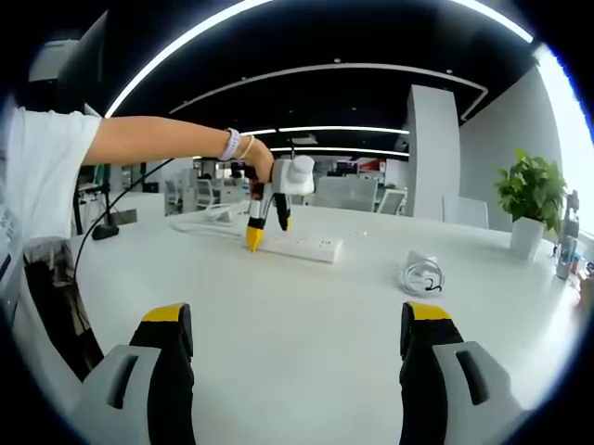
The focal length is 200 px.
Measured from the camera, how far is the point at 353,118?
12.050 ft

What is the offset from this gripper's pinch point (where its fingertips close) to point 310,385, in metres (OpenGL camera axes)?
(-0.001, -0.063, 0.022)

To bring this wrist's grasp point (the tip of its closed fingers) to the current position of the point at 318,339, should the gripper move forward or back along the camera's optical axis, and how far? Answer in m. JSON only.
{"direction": "forward", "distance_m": 0.029}

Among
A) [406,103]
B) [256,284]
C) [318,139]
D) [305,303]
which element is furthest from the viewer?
[318,139]

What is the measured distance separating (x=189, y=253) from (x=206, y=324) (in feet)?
0.70

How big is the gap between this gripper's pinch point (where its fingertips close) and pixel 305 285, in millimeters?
136

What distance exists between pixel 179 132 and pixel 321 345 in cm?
32.7

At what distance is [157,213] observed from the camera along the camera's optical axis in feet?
5.87

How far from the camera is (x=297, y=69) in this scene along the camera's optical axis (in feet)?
7.13

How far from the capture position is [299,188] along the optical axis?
35.3cm

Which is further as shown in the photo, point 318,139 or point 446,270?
point 318,139

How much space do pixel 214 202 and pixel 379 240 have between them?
3265mm

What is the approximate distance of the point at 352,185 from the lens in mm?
1262

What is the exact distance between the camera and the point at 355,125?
3.99m

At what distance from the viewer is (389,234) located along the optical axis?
568mm

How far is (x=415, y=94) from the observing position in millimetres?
1896

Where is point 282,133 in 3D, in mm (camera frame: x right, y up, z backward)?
(-330, 2241, -4595)

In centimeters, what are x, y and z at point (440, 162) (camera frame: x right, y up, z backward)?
(188.5, 77.3, -196.9)

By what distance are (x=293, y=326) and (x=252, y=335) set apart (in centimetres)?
4.1

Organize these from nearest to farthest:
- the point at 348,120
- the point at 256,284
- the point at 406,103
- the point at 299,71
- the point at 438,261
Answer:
1. the point at 256,284
2. the point at 438,261
3. the point at 299,71
4. the point at 406,103
5. the point at 348,120

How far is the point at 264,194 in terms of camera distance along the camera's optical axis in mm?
356

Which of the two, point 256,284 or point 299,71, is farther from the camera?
point 299,71

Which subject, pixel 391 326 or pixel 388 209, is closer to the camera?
pixel 391 326

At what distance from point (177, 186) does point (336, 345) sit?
14.310 feet

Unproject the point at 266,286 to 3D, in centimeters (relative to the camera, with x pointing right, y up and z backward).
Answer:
(-3.8, -8.7, -25.0)

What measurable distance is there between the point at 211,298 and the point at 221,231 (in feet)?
1.07

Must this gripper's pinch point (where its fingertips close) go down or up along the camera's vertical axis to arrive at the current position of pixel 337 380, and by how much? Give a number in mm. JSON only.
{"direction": "down", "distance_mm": 64}
